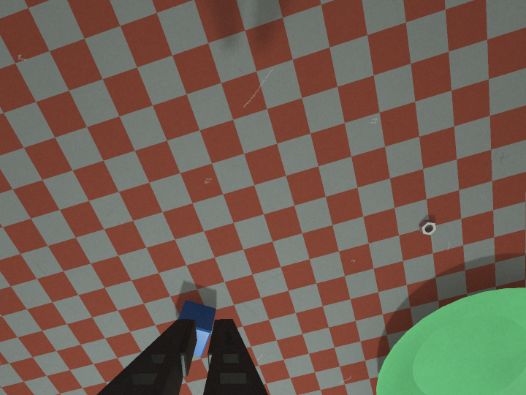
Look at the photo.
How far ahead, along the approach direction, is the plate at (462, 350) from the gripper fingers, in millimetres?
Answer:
107 millimetres
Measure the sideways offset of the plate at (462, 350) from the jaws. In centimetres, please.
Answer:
Right 19.9 centimetres
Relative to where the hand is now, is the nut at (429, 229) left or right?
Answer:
Right
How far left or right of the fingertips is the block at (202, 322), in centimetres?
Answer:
Left 2.4 centimetres
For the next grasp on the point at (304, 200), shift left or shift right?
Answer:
Right
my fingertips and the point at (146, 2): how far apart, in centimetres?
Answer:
17.9 centimetres
